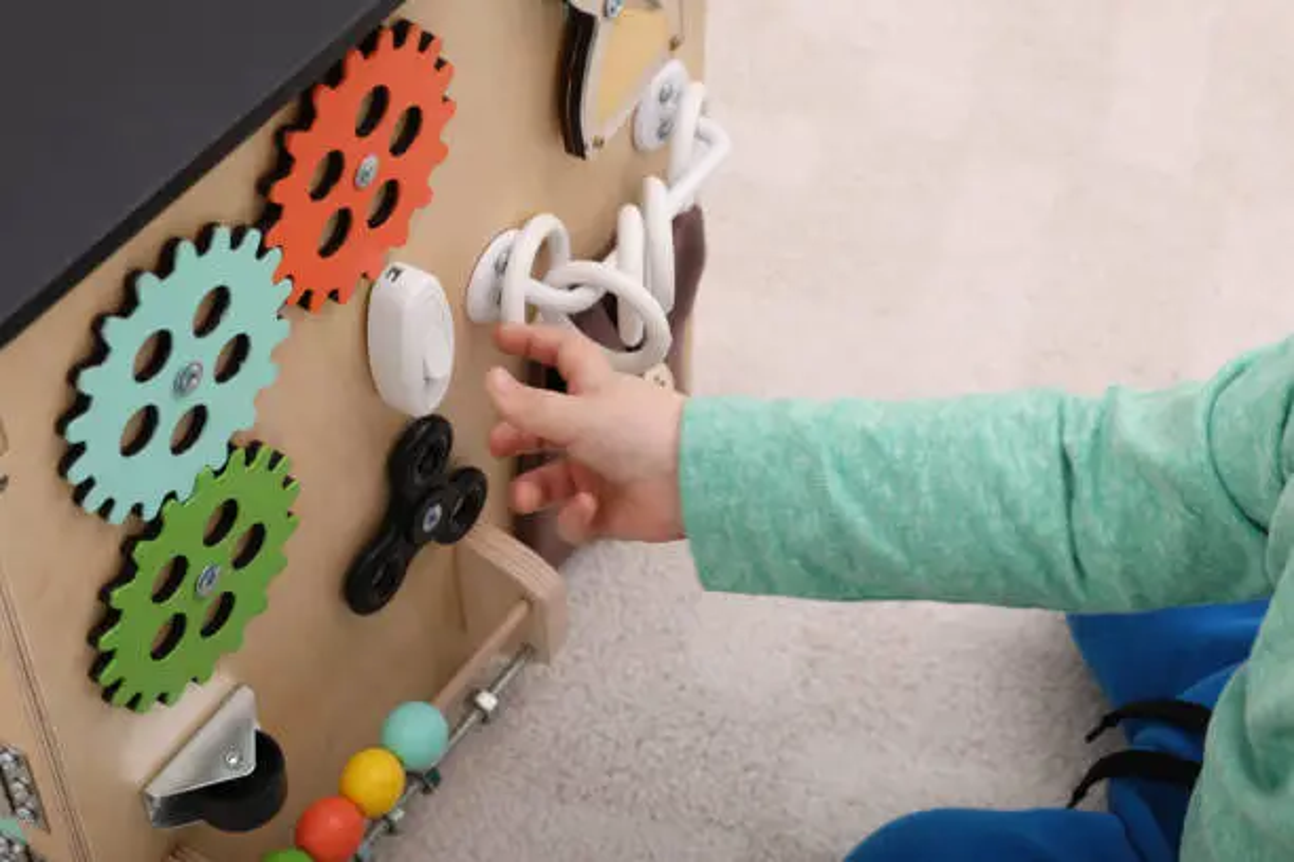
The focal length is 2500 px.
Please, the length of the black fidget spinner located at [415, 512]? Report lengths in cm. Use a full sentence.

The span of the black fidget spinner located at [415, 512] along its longest direction is 8.2 centimeters.

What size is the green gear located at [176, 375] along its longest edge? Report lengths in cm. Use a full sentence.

The longest side of the green gear located at [176, 375] is approximately 10.4 centimeters.

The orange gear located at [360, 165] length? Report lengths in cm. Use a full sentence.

Along its longest axis, the orange gear located at [360, 165] measures 10.2 centimeters.

